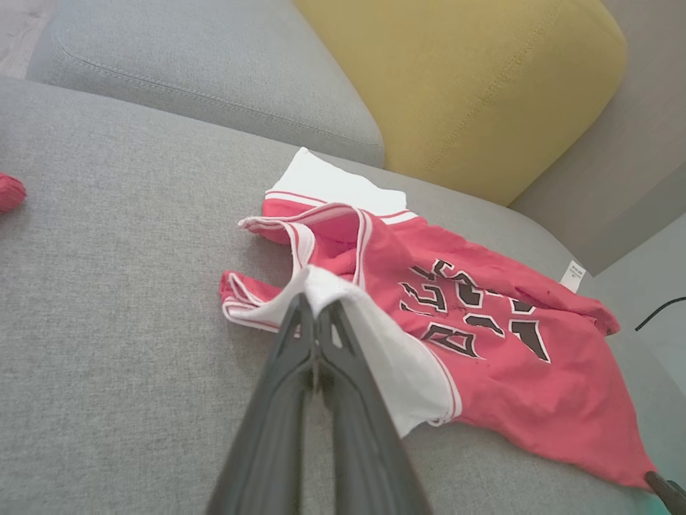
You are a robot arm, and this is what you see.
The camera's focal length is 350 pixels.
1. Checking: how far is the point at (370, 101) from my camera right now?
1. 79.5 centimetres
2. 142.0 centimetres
1
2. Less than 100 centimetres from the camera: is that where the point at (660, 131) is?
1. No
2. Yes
2
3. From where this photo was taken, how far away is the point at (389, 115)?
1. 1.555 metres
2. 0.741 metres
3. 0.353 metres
2
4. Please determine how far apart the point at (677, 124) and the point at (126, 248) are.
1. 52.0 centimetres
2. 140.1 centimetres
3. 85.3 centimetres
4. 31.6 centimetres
3
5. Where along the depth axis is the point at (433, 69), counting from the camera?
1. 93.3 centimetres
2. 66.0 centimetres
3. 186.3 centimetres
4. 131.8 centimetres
2
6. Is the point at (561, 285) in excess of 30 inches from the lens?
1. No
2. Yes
1
